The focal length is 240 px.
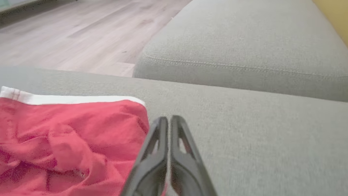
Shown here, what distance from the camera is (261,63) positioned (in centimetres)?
57.0

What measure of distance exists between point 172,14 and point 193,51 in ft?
5.93

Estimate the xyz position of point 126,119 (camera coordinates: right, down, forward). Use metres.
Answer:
(-0.051, 0.023, 0.254)

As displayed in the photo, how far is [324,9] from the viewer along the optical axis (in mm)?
1018

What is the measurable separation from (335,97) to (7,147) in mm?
604

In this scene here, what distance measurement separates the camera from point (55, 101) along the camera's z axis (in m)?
0.26

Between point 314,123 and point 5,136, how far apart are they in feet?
1.17

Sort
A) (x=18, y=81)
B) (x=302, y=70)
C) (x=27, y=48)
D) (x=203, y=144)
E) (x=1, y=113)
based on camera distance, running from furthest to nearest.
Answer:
(x=27, y=48)
(x=302, y=70)
(x=18, y=81)
(x=203, y=144)
(x=1, y=113)

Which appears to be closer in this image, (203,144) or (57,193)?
(57,193)

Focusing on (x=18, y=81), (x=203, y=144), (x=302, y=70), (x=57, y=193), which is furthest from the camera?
(x=302, y=70)

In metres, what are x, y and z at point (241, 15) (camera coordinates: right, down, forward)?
(0.220, -0.271, 0.798)

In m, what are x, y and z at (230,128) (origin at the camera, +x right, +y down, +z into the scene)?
(0.071, 0.040, 0.307)

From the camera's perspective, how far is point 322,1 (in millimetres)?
1074

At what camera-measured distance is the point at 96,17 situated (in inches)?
92.24

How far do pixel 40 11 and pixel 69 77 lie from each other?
272.6cm

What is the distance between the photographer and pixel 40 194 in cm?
18.2

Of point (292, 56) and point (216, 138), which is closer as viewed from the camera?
point (216, 138)

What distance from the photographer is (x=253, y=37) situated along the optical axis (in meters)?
0.65

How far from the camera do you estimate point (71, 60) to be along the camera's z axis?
1.47 m

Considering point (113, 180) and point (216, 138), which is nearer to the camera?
point (113, 180)

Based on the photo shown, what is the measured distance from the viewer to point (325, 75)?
538mm

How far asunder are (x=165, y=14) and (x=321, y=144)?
2.25 meters

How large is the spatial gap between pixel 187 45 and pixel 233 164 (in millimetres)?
442
